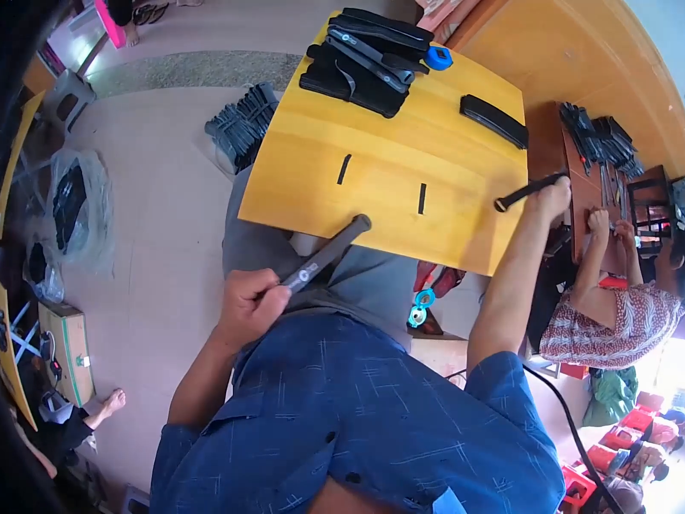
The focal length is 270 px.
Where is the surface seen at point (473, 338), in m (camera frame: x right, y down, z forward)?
(0.198, 0.127, 0.358)

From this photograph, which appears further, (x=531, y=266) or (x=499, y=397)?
(x=531, y=266)

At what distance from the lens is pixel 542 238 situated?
13.36 inches

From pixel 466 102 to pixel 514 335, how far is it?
50.9 cm

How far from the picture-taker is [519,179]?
515mm

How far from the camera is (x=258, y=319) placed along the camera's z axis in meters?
0.281

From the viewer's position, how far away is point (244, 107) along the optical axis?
2.483 ft

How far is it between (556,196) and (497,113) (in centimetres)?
28.3

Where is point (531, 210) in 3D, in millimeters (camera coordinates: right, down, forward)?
(313, -80, 356)

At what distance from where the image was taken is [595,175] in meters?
0.551

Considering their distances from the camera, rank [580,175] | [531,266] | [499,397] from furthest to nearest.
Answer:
[580,175], [531,266], [499,397]

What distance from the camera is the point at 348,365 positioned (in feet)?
1.039

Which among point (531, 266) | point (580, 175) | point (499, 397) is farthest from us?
point (580, 175)

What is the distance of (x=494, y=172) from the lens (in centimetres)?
49.8

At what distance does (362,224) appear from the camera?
0.406 meters

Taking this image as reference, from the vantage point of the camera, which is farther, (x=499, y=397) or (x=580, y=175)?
(x=580, y=175)

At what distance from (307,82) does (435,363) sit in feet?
2.667

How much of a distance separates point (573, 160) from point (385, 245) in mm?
680

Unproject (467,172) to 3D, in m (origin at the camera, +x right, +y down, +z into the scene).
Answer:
(0.256, -0.180, 0.487)

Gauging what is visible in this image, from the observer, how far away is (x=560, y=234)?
974 mm

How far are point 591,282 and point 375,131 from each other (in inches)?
25.14

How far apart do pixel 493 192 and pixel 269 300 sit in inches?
19.66
